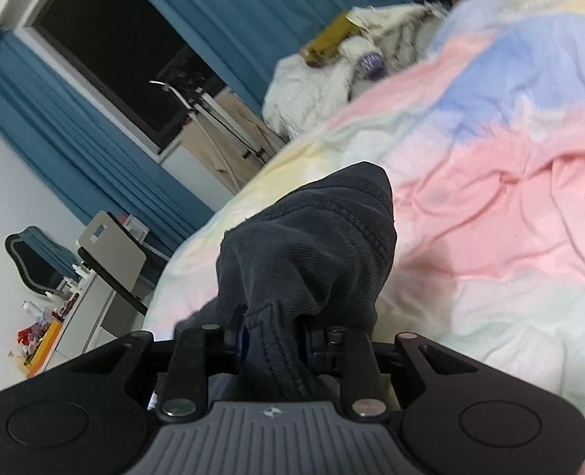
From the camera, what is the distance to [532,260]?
247mm

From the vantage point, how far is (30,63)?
4.219 feet

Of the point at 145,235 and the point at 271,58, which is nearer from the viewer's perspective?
the point at 271,58

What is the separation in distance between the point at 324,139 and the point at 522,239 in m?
0.461

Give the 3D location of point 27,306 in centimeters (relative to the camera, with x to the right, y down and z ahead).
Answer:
(-124.2, 33.4, 111.0)

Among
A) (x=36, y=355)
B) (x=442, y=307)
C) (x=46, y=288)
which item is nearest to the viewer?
(x=442, y=307)

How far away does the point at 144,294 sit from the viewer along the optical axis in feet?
6.885

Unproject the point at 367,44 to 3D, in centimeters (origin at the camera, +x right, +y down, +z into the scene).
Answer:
(29.2, -72.8, 103.8)

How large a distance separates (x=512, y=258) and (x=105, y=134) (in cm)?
208.0

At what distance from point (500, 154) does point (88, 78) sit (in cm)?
220.5

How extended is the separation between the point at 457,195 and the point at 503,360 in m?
0.207

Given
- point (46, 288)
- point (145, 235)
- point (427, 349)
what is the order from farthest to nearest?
point (145, 235) → point (46, 288) → point (427, 349)

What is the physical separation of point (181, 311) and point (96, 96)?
177.0 cm

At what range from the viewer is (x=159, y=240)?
2095 millimetres

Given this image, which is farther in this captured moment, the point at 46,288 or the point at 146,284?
the point at 146,284

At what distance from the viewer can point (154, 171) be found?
1.876 m

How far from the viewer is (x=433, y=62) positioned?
54.5cm

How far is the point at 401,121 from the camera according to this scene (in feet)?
1.687

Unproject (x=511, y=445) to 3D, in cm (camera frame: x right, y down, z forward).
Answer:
(4.2, 3.9, 4.0)

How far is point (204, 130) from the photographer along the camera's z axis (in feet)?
4.966

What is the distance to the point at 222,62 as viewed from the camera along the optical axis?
147.7 cm

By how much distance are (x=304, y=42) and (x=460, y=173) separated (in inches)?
58.33

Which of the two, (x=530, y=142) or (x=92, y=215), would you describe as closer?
(x=530, y=142)
